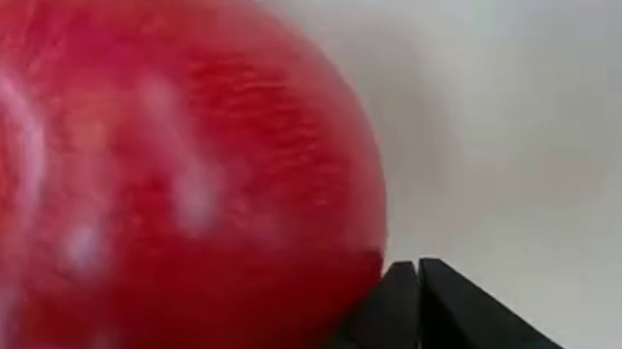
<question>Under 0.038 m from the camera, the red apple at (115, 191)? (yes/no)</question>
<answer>no</answer>
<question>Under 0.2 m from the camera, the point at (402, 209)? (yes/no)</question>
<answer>yes</answer>
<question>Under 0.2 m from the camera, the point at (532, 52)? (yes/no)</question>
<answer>yes</answer>
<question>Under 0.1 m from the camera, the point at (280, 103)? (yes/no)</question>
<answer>yes</answer>
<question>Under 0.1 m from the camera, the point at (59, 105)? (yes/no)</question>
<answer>yes</answer>
